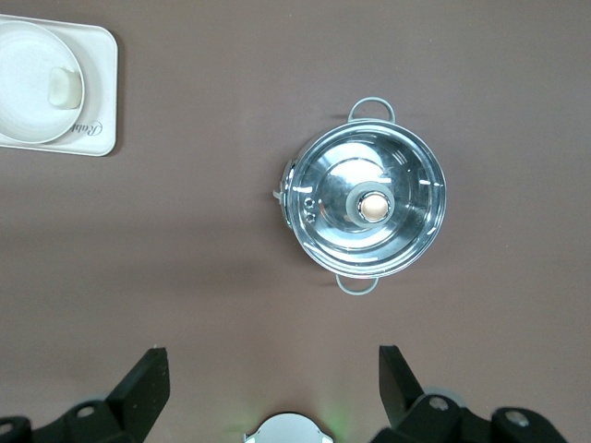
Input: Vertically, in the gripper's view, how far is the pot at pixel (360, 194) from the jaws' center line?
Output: up by 60 millimeters
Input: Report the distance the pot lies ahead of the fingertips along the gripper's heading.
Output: 349 millimeters
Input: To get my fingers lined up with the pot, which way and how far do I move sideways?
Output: right by 103 millimeters
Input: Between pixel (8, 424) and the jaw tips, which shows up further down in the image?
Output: pixel (8, 424)
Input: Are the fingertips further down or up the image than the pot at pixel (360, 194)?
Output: down
